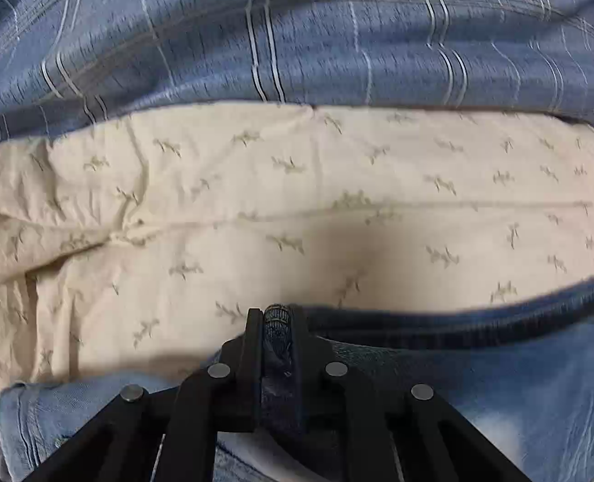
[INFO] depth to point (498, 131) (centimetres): 20.4
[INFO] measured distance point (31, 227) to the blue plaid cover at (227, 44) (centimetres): 21.1
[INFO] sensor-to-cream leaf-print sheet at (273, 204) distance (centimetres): 19.5
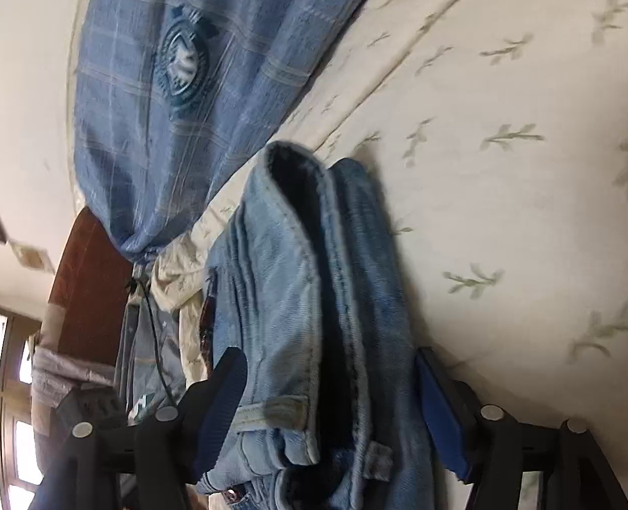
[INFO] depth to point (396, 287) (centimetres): 12.4
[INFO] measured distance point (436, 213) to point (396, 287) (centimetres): 3.6
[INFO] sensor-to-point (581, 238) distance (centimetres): 6.6
